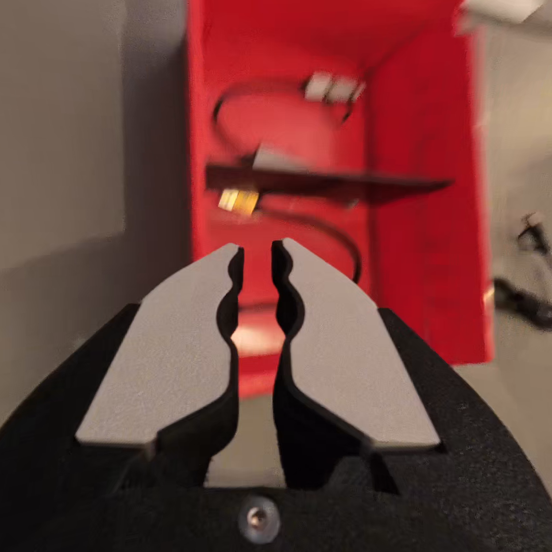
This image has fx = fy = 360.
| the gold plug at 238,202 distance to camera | 29.7 centimeters |
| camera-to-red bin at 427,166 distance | 30.8 centimeters |
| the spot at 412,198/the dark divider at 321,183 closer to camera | the dark divider at 321,183 |
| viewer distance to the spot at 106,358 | 7.8 centimeters |
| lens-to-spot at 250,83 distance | 30.6 centimeters |
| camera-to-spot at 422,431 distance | 6.7 centimeters |
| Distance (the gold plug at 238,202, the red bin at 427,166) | 16.4 centimeters |
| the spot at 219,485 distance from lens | 28.8 centimeters |
